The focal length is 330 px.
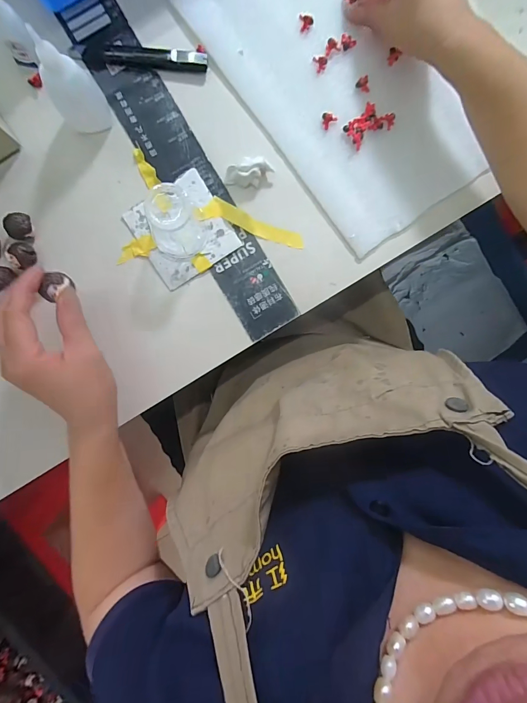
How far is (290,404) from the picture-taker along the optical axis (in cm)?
25.9

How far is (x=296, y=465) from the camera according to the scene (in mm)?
234

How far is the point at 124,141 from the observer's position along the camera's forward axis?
1.118 feet

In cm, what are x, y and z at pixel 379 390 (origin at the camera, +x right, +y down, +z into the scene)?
(8.2, 2.8, 23.5)

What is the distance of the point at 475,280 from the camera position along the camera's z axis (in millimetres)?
1007

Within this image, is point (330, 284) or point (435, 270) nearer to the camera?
point (330, 284)

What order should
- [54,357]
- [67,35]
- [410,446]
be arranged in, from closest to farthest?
[410,446] → [54,357] → [67,35]

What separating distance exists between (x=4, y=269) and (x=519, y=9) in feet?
1.97

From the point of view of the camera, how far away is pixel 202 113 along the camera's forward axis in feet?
1.12

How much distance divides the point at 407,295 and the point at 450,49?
0.80 meters

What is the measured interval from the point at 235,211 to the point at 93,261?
15.5cm

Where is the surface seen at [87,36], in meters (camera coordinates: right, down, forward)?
(-0.178, -0.319, 0.338)

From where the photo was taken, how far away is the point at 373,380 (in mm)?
249

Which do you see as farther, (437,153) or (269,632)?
(437,153)

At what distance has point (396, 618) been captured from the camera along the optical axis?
0.16m

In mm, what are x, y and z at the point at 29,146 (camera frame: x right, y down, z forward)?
(-238, -208, 339)

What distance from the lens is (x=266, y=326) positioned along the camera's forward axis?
0.36m

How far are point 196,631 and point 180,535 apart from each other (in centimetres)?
6.5

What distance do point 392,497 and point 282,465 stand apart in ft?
0.24

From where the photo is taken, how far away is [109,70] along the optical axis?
337mm

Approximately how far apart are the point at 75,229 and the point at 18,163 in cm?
8.6

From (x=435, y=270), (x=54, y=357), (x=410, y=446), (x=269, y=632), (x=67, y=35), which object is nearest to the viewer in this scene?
(x=269, y=632)

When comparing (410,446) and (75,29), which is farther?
(75,29)
